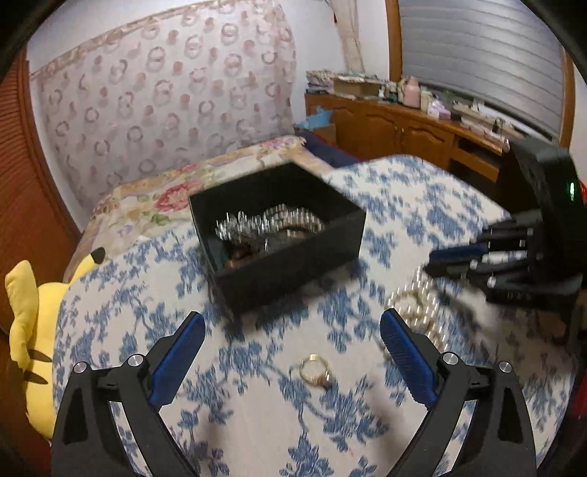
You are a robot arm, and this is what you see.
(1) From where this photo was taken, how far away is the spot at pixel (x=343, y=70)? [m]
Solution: about 1.66 m
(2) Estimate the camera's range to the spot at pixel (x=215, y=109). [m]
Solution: about 1.58 m
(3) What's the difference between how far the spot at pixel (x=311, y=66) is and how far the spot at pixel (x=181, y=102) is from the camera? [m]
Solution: about 0.29 m
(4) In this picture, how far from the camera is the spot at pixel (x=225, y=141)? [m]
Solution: about 1.81 m
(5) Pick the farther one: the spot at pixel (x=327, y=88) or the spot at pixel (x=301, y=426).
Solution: the spot at pixel (x=327, y=88)
